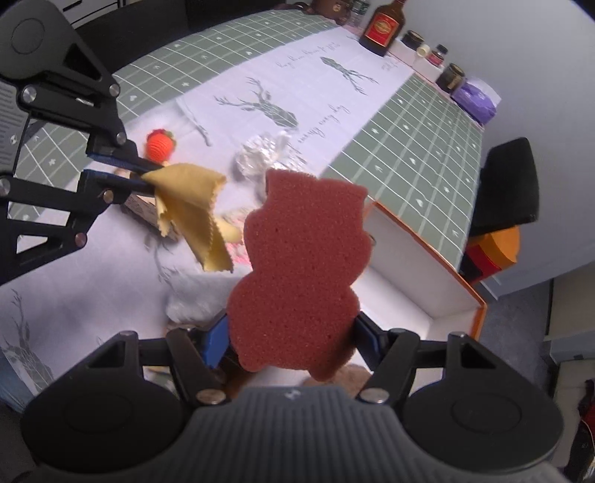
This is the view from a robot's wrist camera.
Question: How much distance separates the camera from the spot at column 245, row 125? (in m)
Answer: About 0.442 meters from the camera.

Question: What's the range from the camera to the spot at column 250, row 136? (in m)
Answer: I'd estimate 0.436 meters.

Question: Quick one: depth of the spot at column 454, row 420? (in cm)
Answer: The camera is 4.5 centimeters from the spot at column 454, row 420.

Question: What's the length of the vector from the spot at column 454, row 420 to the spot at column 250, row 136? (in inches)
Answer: It comes to 18.3 inches.

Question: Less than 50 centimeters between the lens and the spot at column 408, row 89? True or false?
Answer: False.

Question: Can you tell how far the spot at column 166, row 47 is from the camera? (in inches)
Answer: 18.7 inches from the camera.

